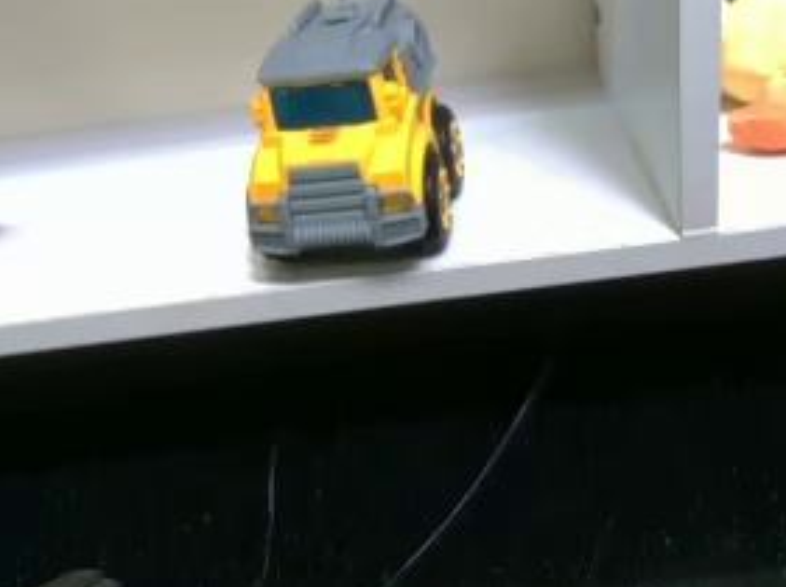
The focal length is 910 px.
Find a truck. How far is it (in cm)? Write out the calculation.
Location: (353, 135)
Endpoints: (258, 127), (457, 127)
Size in the image = 457 - 258 = 199 px
Real size ≈ 6.9 cm
Distance = focal length · real size / size in the image = 910 · 6.9 / 199 = 31.6 cm
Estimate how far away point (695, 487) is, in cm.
33.0
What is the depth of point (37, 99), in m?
0.44
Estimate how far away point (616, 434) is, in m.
0.36
